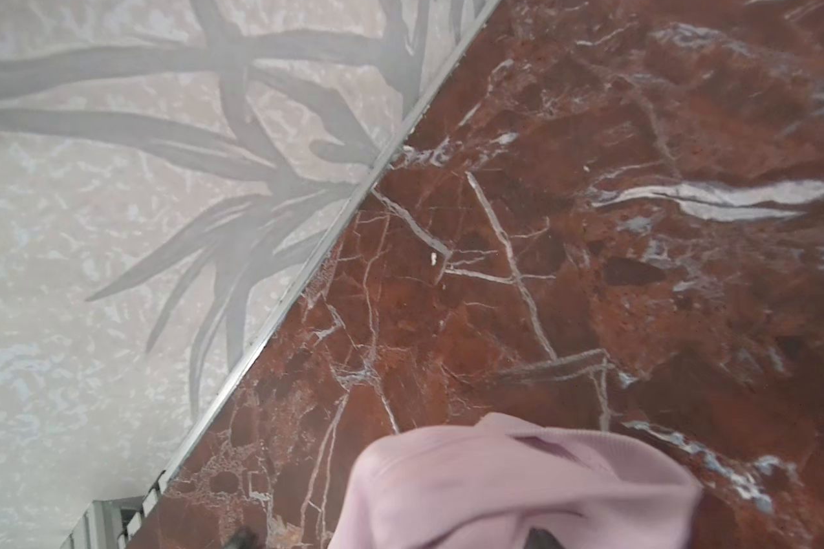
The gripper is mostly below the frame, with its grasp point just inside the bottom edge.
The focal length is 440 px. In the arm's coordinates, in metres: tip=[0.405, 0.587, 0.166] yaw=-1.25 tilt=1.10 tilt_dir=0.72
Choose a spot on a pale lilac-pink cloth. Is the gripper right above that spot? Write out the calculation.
Pale lilac-pink cloth: at (618, 515)
Where the gripper would land: (576, 546)
Offset right in the image ≈ 0.027 m
Offset up in the image ≈ 0.010 m
Image right, in the arm's axes = (cos(yaw), sin(yaw)) = (cos(-1.25), sin(-1.25)) = (0.315, -0.949)
Image up, in the arm's axes = (-sin(yaw), cos(yaw)) = (0.949, 0.315)
Move = offset right * image right + offset up * image up = 0.027 * (0.315, -0.949) + 0.010 * (0.949, 0.315) = (0.018, -0.022) m
Goal = tip + move = (0.405, 0.587) + (0.018, -0.022) = (0.423, 0.565) m
Length of the move = sqrt(0.018^2 + (-0.022)^2) = 0.028 m
Lined up (within 0.02 m)? 0.028 >= 0.02, so no
